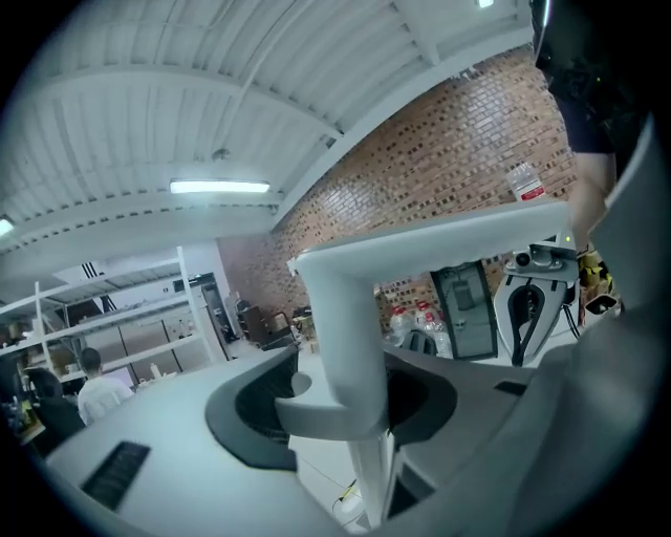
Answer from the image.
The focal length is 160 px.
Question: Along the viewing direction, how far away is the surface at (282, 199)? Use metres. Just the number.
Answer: 2.851

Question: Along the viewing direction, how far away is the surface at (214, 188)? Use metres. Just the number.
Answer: 1.452

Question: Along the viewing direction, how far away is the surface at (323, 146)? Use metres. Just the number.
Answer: 2.033

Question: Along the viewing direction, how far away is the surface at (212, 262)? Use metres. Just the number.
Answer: 5.539

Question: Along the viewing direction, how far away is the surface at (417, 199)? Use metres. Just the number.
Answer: 1.407

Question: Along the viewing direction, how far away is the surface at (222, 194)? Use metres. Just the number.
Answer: 2.160

